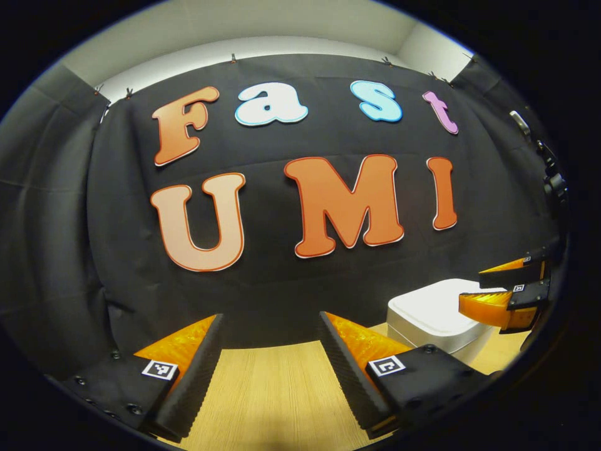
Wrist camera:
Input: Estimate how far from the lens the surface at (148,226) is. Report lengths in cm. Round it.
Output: Its depth is about 52cm.
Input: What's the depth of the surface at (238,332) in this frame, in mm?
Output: Around 545mm.
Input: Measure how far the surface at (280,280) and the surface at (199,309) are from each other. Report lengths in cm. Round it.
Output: Somewhere around 29cm.
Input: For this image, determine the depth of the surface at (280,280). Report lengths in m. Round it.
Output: Close to 0.55m.
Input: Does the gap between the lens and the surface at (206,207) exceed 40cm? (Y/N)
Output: Y
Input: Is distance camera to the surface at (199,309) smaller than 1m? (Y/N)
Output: Y
